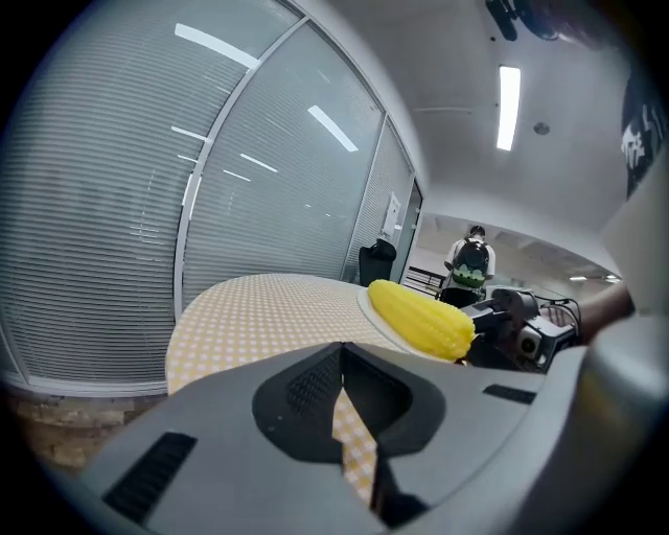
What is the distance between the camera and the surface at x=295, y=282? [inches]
26.6in
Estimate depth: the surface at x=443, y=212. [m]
2.466m
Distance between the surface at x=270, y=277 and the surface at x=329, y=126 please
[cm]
95.4cm
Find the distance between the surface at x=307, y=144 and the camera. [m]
0.733m
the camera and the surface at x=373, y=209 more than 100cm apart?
yes
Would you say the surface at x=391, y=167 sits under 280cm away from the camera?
yes
